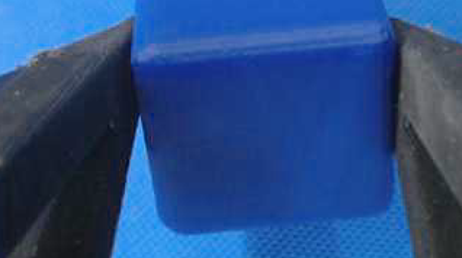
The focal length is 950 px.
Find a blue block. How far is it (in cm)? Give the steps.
Pixel: (265, 47)
Edge pixels: (136, 91), (392, 66)
Size in pixels = sqrt((392 - 136)**2 + (91 - 66)**2) = 257 px
True size ~ 3.6 cm
Depth = focal length * true size / size in pixels = 950 * 3.6 / 257 = 13.3 cm
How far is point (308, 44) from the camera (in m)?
0.130
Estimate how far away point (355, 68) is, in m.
0.131
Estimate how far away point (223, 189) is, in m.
0.141
